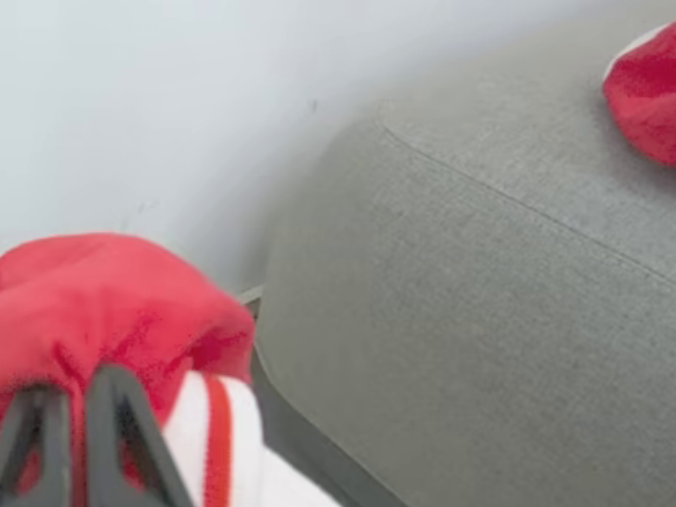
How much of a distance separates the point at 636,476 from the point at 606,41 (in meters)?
0.31

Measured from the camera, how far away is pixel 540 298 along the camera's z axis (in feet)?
1.60

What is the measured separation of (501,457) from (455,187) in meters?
0.16

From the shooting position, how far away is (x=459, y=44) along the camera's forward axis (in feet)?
2.79

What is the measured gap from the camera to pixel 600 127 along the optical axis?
21.21 inches

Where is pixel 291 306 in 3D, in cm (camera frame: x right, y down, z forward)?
(-3.4, 3.9, 61.0)

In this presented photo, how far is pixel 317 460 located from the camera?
2.211ft

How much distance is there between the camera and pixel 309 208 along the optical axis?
1.930 ft

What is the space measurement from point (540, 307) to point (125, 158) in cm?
29.8

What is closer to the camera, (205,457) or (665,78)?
(205,457)

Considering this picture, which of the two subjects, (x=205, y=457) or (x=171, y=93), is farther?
(x=171, y=93)

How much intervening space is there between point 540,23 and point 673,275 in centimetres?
53.0

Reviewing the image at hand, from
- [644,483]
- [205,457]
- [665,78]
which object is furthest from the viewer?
[665,78]

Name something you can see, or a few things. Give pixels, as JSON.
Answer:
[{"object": "held garment", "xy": [59, 303]}]

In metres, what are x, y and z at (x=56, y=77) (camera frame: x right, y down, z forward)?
(-0.180, -0.119, 0.506)

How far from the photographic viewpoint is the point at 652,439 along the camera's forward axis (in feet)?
1.50

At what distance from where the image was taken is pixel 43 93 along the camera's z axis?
50.4 cm

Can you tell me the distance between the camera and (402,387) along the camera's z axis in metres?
0.55
